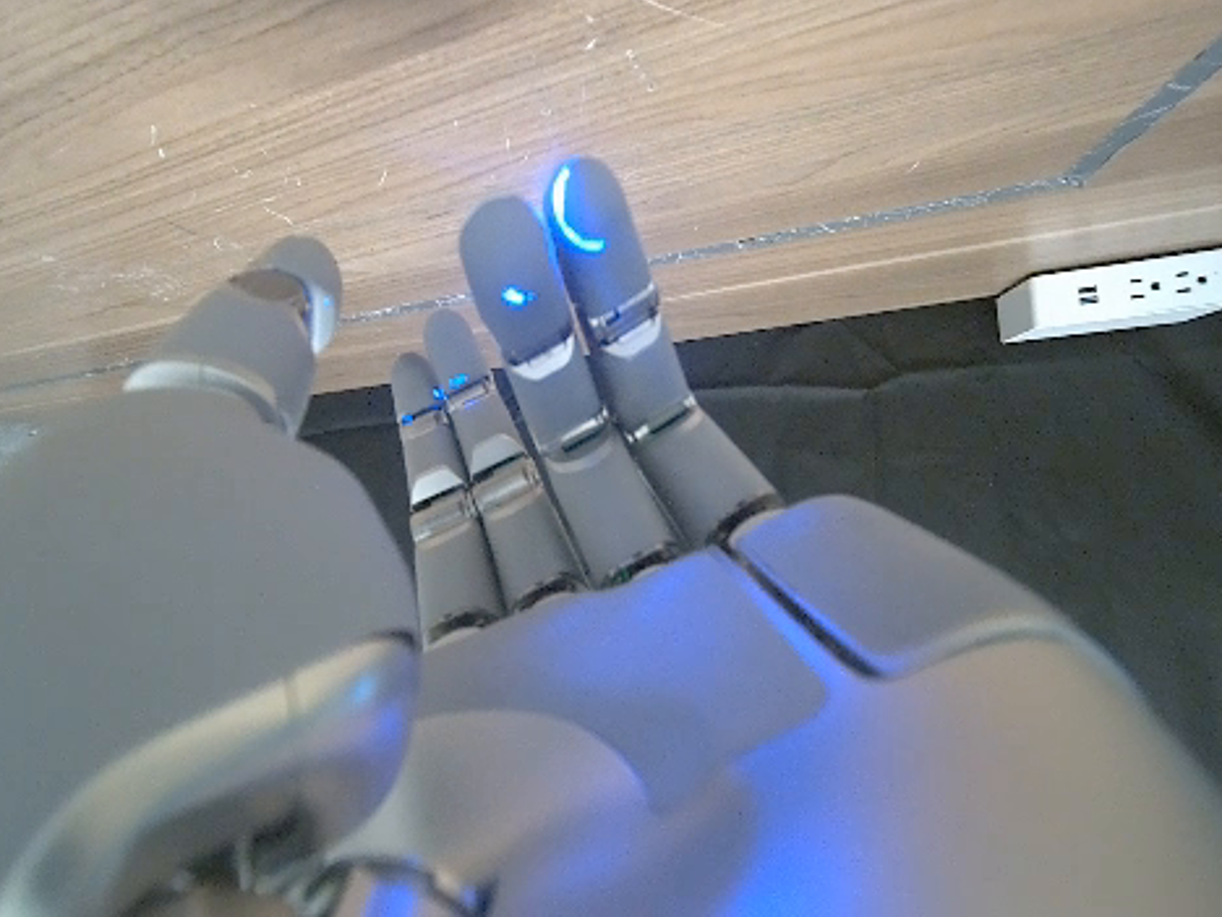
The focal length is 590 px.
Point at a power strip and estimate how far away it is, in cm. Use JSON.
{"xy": [1155, 291], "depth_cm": 49.0}
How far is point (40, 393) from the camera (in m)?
0.688
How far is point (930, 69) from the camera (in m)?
0.241
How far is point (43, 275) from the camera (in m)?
0.377
